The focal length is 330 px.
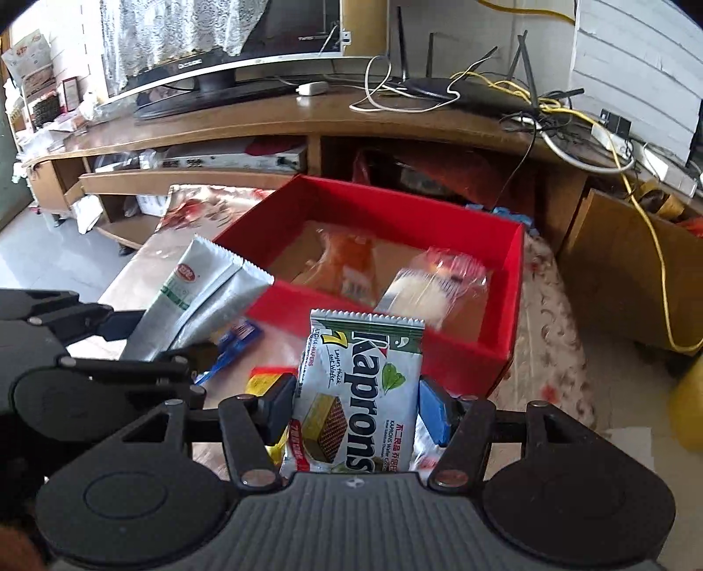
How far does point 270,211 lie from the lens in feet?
1.20

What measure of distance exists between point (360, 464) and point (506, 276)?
0.27 metres

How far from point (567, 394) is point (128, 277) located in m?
0.53

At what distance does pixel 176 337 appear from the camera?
0.576 feet

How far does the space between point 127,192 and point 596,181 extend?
90.8 centimetres

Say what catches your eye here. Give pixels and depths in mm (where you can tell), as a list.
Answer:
- wooden TV bench (264,119): 413 mm
- orange-wrapped snack (347,259): 335 mm
- blue candy packet (233,347): 284 mm
- clear-wrapped cake (435,286)

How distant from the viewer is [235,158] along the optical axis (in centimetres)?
49.3

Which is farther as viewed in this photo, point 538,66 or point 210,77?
point 210,77

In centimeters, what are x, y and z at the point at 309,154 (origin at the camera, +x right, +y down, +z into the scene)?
(-6.9, -23.0, 46.0)

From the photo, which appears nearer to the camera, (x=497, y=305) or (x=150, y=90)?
(x=497, y=305)

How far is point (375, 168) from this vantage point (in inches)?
19.68

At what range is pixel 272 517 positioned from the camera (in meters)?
0.04

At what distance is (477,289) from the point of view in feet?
0.96

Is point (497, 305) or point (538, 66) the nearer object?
point (497, 305)

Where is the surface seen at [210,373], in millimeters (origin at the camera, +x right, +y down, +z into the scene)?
(-129, 61, 267)

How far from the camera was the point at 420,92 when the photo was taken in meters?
0.47

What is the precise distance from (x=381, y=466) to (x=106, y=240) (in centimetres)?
127.1

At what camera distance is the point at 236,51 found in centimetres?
48.1
